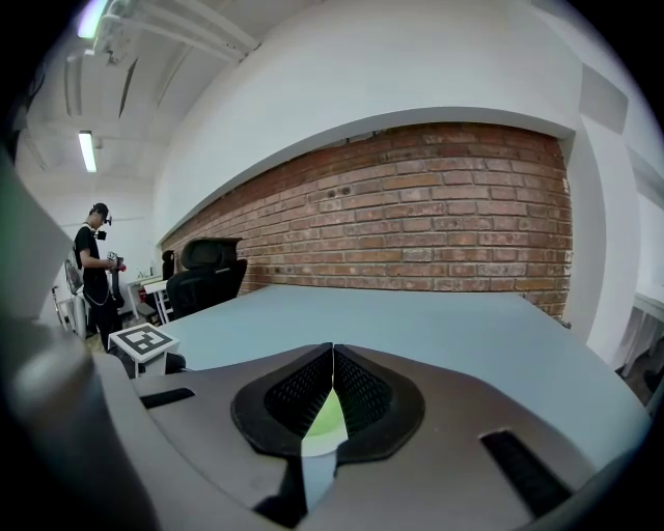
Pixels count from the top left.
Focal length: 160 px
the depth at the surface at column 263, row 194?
Looks like 837 millimeters.
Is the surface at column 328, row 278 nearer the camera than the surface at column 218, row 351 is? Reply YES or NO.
NO
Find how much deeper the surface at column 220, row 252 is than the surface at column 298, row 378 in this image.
About 571 millimeters.
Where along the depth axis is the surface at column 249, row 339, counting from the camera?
That's 345 millimeters.
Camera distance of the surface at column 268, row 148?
Approximately 608 millimeters.
